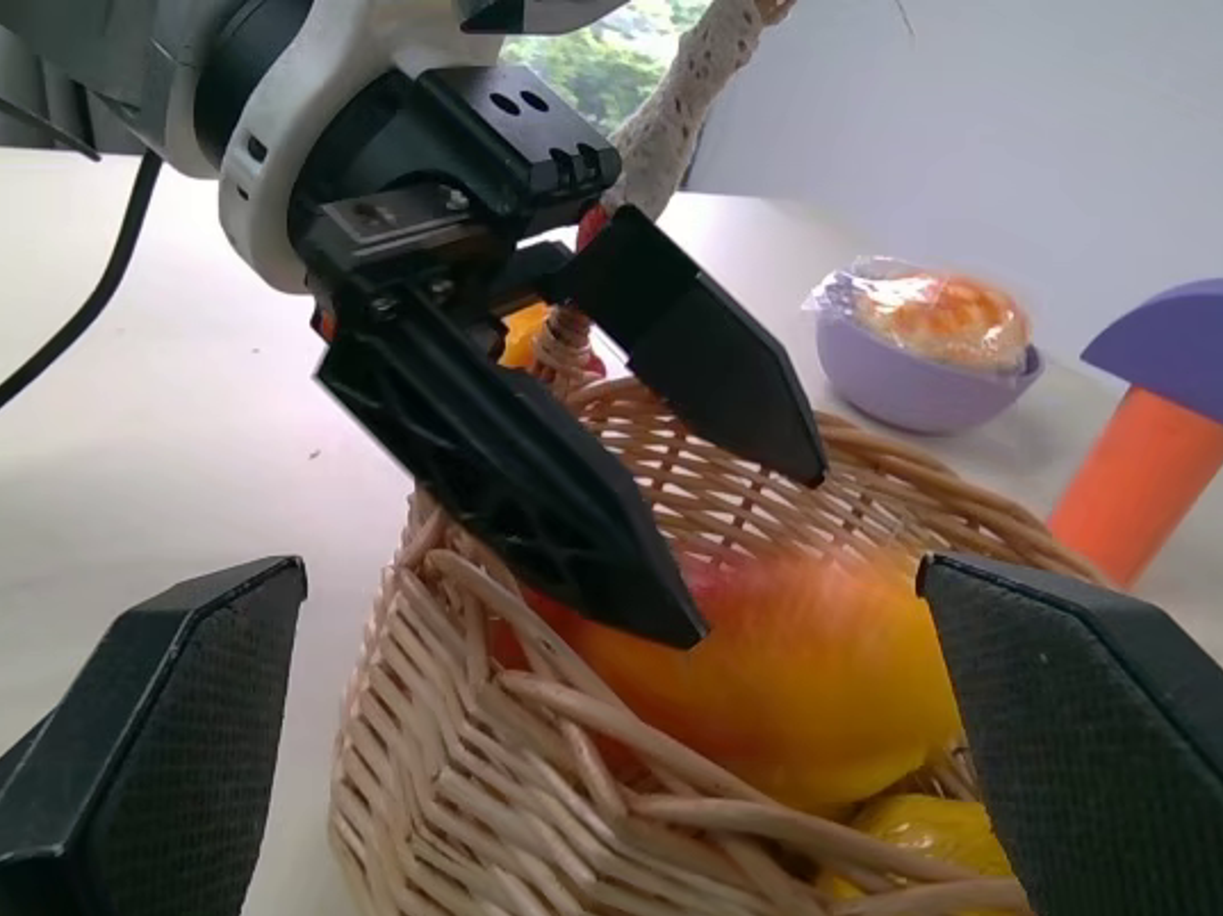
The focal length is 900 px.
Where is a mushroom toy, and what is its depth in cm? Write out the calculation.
Position in the image: (1192, 347)
Edges: (1092, 342), (1222, 463)
Span in pixels = sqrt((1222 - 1092)**2 + (463 - 342)**2) = 178 px
True span ~ 7.6 cm
Distance from the camera = focal length * true span / span in pixels = 900 * 7.6 / 178 = 38.4 cm
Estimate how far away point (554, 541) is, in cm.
14.7
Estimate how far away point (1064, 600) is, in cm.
7.6
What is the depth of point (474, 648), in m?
0.16
